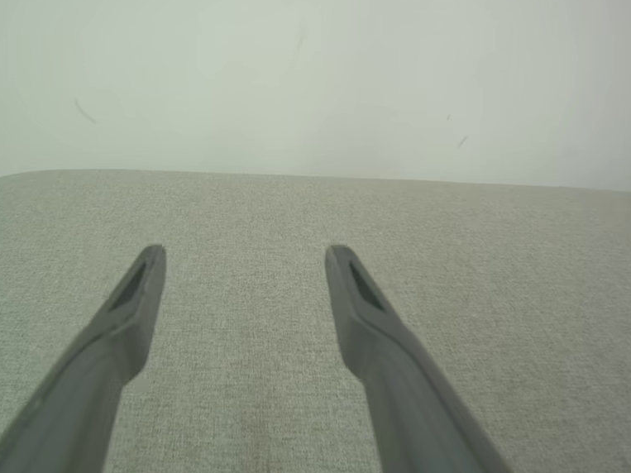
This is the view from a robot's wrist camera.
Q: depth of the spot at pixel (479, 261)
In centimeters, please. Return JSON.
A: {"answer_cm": 32.5}
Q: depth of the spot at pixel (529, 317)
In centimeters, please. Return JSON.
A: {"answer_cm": 28.1}
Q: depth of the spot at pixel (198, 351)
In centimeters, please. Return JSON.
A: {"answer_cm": 21.8}
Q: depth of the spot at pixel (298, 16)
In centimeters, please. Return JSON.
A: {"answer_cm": 50.5}
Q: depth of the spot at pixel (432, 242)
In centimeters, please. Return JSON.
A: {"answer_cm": 33.8}
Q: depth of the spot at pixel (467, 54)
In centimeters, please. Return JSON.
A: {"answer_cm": 56.9}
